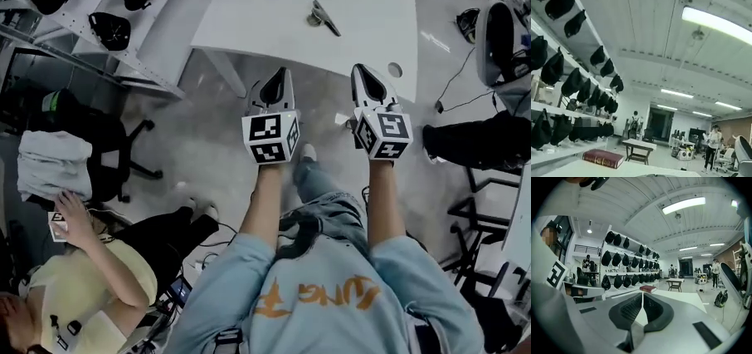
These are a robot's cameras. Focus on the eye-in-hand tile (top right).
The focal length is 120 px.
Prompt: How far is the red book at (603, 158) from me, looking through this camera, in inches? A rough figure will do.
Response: 22 in.

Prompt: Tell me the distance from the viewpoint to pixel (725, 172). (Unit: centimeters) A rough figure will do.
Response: About 248 cm.

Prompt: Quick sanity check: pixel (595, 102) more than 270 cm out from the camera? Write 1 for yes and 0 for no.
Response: 0

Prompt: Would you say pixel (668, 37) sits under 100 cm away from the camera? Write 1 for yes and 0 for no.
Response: 0

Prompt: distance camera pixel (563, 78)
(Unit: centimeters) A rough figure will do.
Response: Roughly 142 cm from the viewpoint.

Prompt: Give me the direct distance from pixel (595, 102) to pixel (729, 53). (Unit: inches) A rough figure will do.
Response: 106 in

